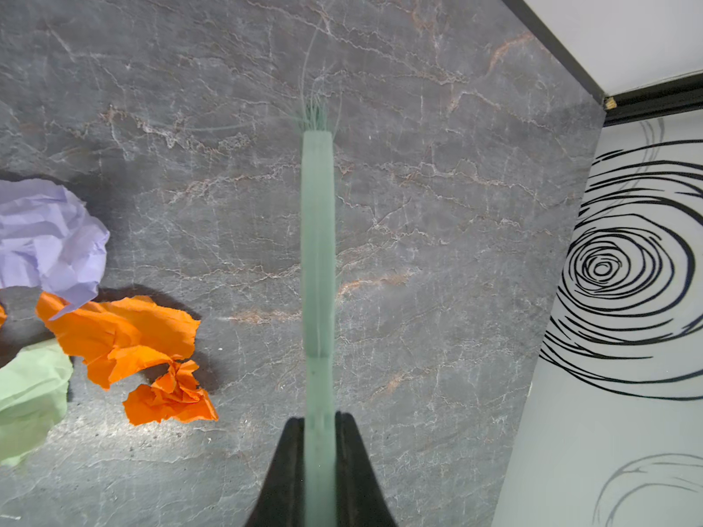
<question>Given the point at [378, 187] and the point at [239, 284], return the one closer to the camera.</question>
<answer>point at [239, 284]</answer>
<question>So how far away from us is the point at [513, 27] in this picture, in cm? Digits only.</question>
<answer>31.9</answer>
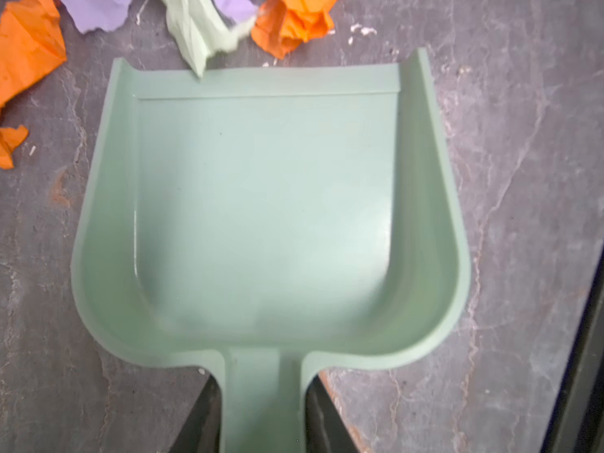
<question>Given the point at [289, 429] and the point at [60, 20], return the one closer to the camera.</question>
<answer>point at [289, 429]</answer>
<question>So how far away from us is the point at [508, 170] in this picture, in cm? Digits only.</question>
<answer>14.8</answer>
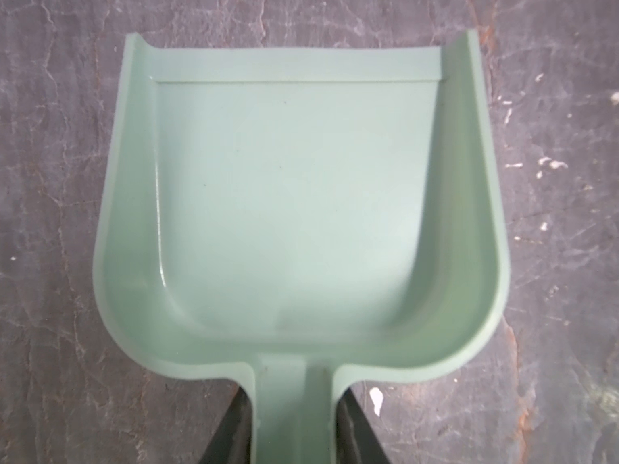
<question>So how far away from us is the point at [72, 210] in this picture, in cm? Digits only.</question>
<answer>11.7</answer>
